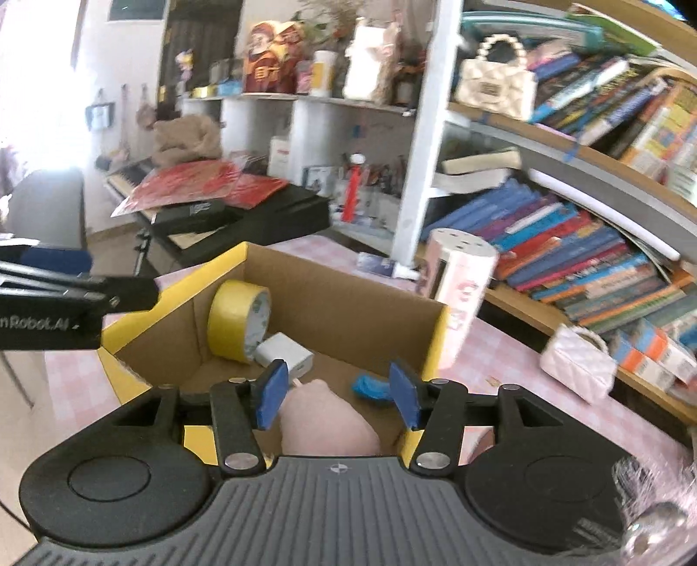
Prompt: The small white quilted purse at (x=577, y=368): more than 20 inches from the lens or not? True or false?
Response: false

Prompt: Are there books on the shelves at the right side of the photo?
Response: Yes, the shelves at the right hold many books.

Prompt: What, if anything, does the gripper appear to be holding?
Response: Nothing; its fingers are open.

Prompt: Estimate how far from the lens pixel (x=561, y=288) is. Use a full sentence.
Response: The distance from the camera to pixel (x=561, y=288) comes out to 18.9 inches.

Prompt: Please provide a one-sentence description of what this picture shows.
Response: A black gripper with blue-tipped fingers is positioned in front of an open cardboard box containing several items, which rests on a pink and white checkered table in a cluttered room with shelves of books.

